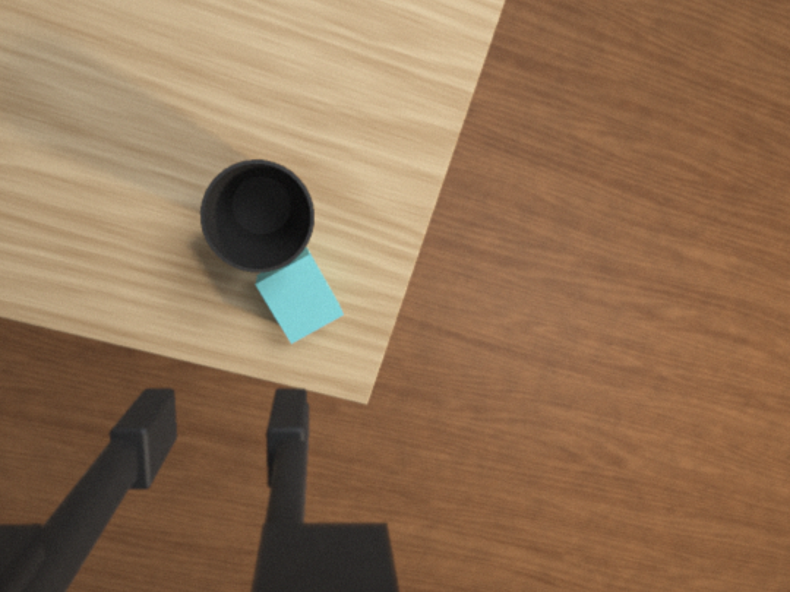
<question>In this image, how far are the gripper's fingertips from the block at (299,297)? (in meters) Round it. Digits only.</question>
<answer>0.34</answer>
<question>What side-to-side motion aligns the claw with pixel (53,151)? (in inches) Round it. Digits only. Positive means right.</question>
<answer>-9</answer>
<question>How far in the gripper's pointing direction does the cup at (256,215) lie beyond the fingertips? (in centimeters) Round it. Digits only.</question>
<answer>36</answer>
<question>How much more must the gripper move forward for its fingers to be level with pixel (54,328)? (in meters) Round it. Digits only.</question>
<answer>0.35</answer>
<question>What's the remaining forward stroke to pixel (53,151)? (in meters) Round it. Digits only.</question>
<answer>0.35</answer>
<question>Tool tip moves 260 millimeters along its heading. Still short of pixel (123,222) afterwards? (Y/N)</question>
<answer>Y</answer>
